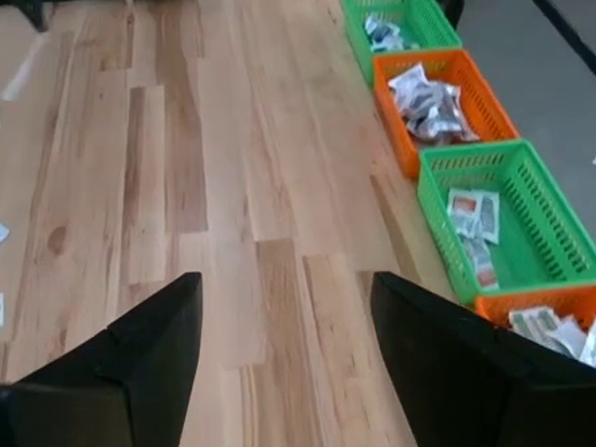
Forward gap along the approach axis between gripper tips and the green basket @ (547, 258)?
26.1 centimetres
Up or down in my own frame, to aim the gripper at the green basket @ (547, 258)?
Down
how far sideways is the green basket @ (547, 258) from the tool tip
Right 25.9 centimetres
